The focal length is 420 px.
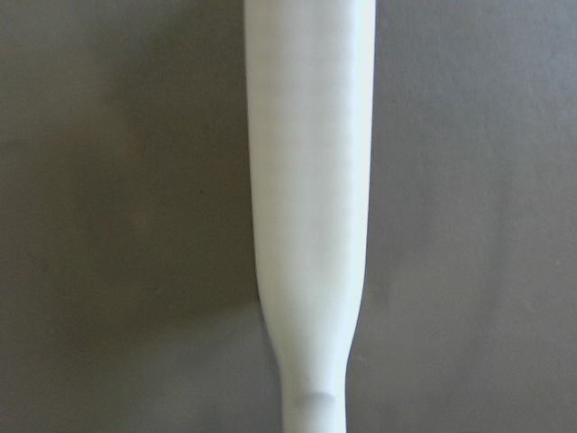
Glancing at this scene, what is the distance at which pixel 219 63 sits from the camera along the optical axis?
17.9 cm

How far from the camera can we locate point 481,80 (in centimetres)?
18.7

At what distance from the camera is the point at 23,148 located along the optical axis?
0.600ft

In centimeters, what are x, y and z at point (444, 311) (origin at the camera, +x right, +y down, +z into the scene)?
(7.9, 4.9, 21.3)

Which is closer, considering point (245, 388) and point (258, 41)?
point (258, 41)

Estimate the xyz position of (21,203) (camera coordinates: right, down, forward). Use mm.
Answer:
(-122, -5, 189)

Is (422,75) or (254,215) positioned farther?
(422,75)

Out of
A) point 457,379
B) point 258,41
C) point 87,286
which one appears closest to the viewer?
point 258,41

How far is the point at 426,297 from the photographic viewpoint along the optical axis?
0.692 ft

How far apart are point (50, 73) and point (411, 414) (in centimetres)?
24.3

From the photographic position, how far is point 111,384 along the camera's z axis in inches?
8.38

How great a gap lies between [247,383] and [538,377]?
0.157 m

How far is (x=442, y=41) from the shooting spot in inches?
7.14

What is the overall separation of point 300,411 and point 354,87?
114 millimetres

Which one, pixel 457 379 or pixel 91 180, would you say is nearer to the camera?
pixel 91 180

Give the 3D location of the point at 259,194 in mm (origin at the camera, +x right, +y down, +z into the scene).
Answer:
(-10, -7, 137)

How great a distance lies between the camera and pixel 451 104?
0.618 feet

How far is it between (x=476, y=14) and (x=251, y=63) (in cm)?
11.3

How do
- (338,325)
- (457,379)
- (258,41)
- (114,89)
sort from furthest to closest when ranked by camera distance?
(457,379) > (114,89) > (338,325) > (258,41)

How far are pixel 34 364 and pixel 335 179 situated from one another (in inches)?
7.19

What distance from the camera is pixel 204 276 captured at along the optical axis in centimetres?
20.2

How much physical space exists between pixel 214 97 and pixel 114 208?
0.225 ft

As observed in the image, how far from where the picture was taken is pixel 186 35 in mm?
175
